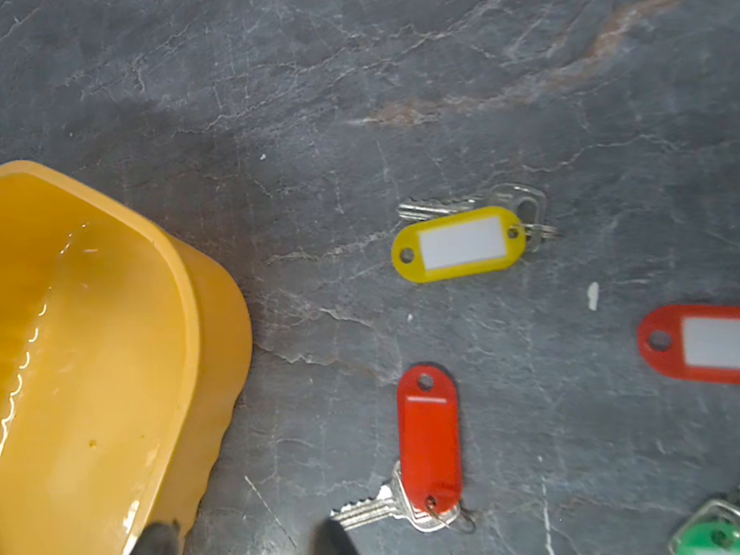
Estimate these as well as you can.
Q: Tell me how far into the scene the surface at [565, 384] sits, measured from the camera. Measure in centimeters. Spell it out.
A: Twenty-one centimetres
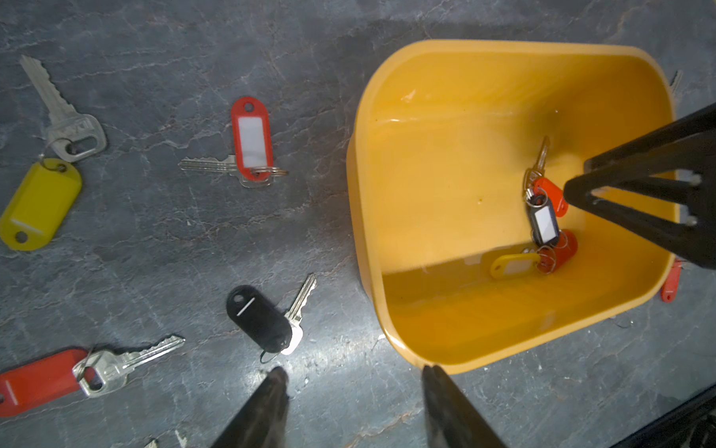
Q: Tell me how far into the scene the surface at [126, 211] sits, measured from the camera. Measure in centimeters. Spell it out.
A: Fifteen centimetres
